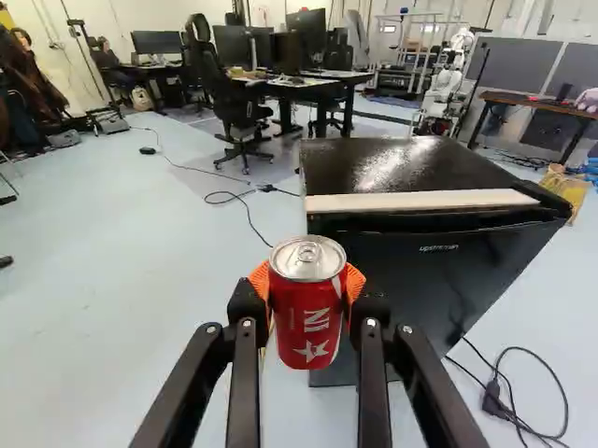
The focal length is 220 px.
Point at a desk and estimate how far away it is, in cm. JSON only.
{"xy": [322, 91], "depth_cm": 166.8}
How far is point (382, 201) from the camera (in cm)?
40.6
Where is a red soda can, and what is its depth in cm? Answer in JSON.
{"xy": [307, 322], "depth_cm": 16.3}
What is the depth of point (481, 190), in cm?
43.2
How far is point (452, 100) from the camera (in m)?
2.661
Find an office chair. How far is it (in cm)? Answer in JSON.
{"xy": [238, 112], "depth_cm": 192.2}
